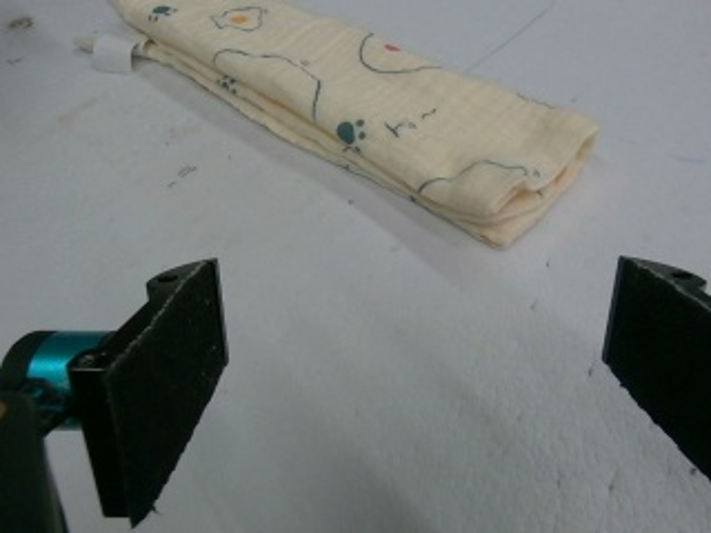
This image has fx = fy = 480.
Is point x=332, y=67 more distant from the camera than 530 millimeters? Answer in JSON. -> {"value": false}
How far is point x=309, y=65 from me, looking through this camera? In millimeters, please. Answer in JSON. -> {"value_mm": 228}
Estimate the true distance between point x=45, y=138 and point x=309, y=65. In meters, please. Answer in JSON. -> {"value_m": 0.149}
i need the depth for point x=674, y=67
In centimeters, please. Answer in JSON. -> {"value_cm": 23.1}
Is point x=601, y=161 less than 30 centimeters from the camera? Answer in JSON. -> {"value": true}
